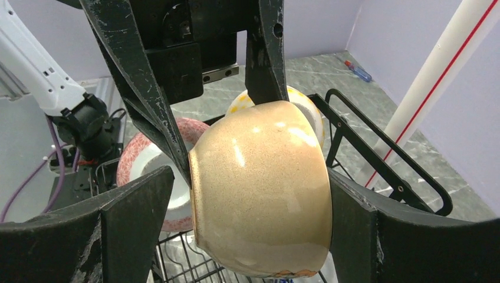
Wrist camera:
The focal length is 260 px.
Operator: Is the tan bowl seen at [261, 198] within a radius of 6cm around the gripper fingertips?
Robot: yes
